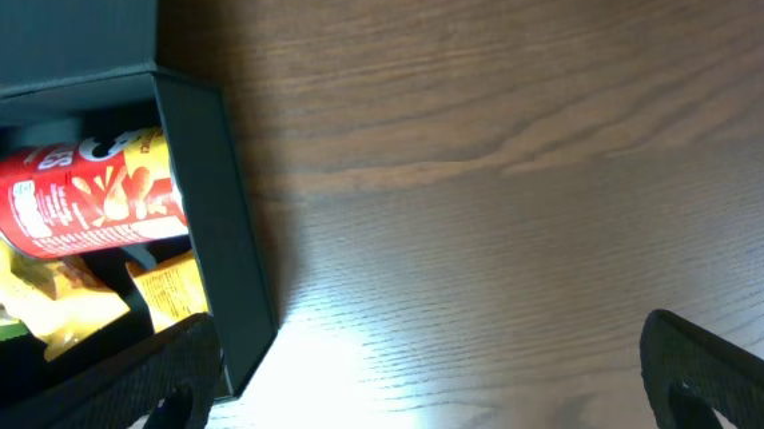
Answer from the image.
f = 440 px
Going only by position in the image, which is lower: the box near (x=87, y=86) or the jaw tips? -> In the image, the jaw tips appear lower than the box near (x=87, y=86).
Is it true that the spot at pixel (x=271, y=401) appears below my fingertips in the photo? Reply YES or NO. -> YES.
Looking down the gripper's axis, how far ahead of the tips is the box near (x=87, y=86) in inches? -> 5.4 inches forward.
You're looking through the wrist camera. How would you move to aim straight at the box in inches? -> It needs 6.5 inches to the left and 1.1 inches up.
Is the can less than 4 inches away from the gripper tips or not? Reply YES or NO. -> NO
